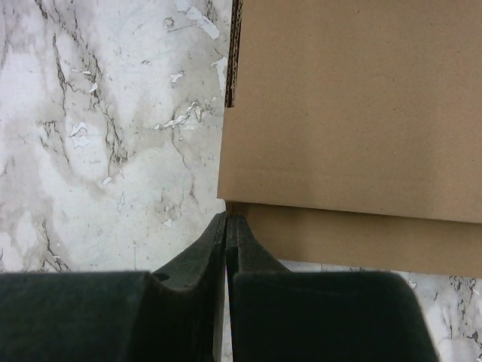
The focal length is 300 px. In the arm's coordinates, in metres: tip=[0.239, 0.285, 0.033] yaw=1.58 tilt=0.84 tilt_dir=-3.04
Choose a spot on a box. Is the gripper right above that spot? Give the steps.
Box: at (350, 166)
Where the gripper would land: (233, 213)
Error right in the image ≈ 0.056 m
Error up in the image ≈ 0.025 m
Image right, in the arm's axes = (cos(yaw), sin(yaw)) = (cos(1.58), sin(1.58)) = (-0.009, 1.000)
Image up, in the arm's axes = (-sin(yaw), cos(yaw)) = (-1.000, -0.009)
Move = error right · image right + error up · image up = 0.056 · (-0.009, 1.000) + 0.025 · (-1.000, -0.009) = (-0.026, 0.056) m
Goal = tip + move = (0.239, 0.285) + (-0.026, 0.056) = (0.213, 0.341) m
Distance to move = √((-0.026)² + 0.056²) = 0.062 m
Lined up (within 0.02 m)? 0.062 ≥ 0.02, so no
